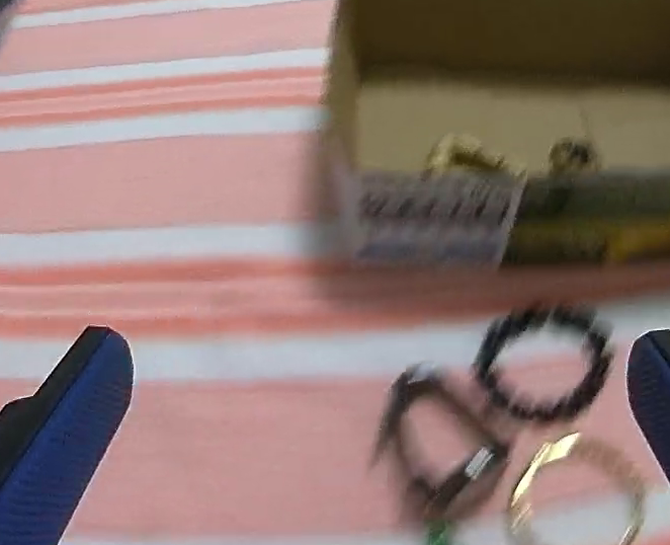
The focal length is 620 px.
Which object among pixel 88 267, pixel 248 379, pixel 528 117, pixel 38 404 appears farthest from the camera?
pixel 528 117

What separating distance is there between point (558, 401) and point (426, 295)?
0.096 m

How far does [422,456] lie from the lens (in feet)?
0.980

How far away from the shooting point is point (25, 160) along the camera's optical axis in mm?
428

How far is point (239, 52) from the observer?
505 millimetres

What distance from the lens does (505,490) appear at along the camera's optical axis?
11.22 inches

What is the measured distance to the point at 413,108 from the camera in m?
0.446

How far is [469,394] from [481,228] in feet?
0.291

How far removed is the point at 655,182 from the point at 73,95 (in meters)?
0.438

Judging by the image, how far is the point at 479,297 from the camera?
352 mm

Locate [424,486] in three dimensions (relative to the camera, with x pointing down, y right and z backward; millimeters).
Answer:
(104, 41, -288)

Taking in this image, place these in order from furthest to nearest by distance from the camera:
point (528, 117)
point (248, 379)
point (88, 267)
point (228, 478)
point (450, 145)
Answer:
point (528, 117) > point (450, 145) > point (88, 267) > point (248, 379) > point (228, 478)

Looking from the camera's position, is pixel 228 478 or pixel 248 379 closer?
pixel 228 478

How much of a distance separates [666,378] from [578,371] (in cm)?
23.9

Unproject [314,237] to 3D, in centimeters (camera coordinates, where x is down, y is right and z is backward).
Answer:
(-2.1, -1.3, -38.2)

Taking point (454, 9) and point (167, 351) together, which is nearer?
point (167, 351)

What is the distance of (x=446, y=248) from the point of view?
343 mm

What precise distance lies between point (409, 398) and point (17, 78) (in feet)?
1.441

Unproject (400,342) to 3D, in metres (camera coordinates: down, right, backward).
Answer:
(0.039, 0.035, -0.337)

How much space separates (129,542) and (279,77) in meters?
0.358

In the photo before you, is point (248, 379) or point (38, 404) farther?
point (248, 379)

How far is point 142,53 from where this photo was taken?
1.675ft

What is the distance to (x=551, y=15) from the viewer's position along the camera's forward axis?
16.62 inches
